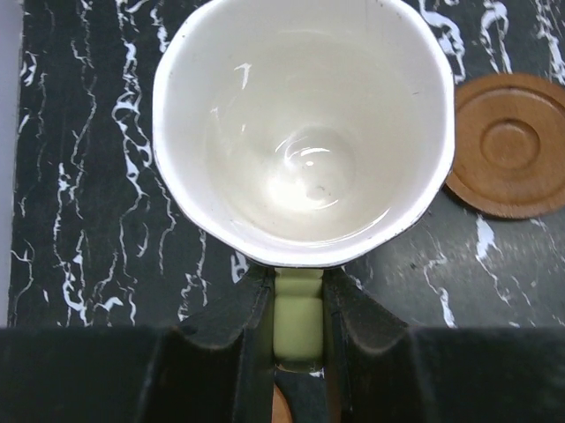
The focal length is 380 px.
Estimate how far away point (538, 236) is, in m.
0.26
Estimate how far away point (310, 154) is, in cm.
13.2
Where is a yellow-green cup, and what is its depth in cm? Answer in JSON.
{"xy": [304, 123], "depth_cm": 12.7}
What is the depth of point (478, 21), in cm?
30.4
